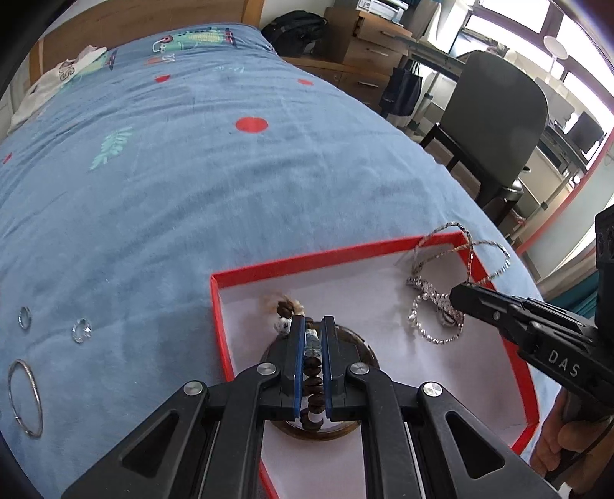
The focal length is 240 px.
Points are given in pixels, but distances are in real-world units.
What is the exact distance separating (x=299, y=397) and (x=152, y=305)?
115mm

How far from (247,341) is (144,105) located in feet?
1.41

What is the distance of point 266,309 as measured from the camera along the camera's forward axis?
5.48 inches

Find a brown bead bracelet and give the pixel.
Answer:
(311, 378)

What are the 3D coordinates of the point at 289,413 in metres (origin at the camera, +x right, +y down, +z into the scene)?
(-0.007, 0.050, 0.066)

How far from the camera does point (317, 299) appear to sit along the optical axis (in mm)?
158

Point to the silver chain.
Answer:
(433, 307)

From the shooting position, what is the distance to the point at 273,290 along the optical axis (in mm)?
144

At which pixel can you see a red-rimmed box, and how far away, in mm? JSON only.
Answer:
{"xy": [307, 261], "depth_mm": 138}

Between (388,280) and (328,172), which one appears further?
(328,172)

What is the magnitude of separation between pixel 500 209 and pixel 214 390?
139.7cm

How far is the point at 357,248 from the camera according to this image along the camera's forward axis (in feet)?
0.48

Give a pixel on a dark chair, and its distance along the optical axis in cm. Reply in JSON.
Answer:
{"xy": [495, 127], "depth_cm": 55.3}

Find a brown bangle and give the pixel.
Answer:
(345, 432)

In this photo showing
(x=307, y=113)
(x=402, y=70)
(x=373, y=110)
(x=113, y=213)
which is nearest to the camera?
(x=113, y=213)

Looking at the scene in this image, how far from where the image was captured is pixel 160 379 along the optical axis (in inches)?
4.14

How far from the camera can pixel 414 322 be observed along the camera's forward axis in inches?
6.61

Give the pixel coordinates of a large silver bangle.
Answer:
(25,399)

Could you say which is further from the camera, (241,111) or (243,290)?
(241,111)

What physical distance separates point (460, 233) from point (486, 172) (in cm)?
77.7

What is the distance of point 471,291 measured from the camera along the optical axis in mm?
129

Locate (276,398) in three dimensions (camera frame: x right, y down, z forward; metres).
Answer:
(-0.012, 0.046, 0.070)

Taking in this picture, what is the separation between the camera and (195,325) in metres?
0.13
